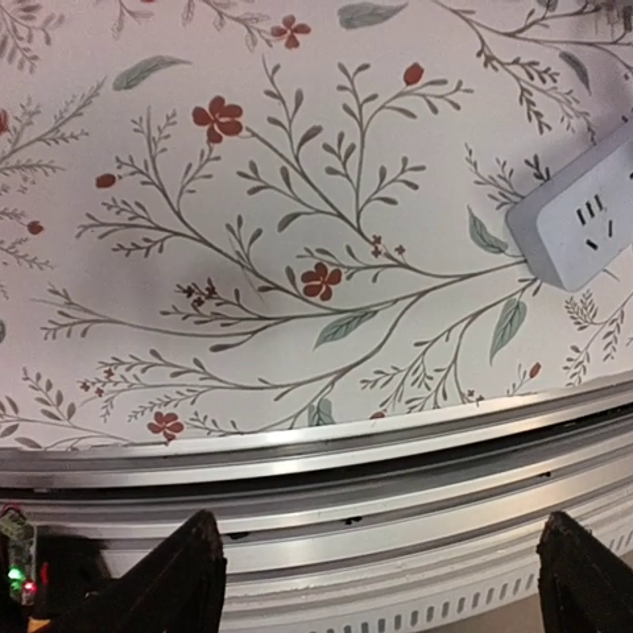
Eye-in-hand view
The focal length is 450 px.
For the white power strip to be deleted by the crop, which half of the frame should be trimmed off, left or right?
right
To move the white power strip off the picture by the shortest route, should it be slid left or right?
right
